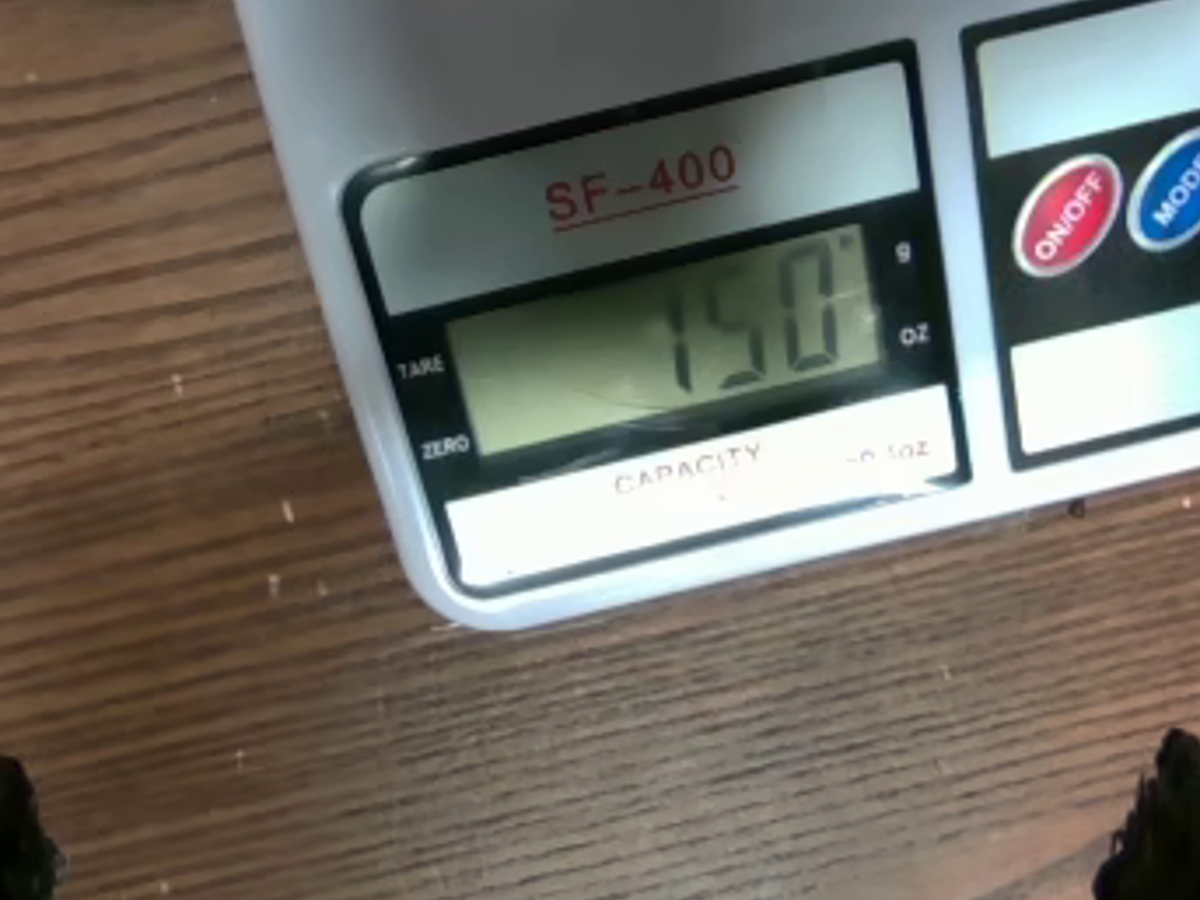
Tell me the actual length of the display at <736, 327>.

2.0 inches

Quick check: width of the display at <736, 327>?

0.7 inches

